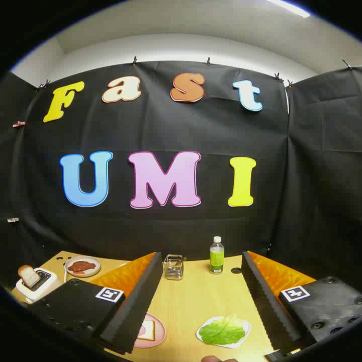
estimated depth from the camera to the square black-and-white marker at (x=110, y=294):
0.062 metres
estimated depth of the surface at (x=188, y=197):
0.861 metres
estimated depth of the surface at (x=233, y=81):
0.914 metres
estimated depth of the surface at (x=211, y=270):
0.637 metres
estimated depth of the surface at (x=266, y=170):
0.910 metres
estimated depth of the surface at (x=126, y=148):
0.831 metres
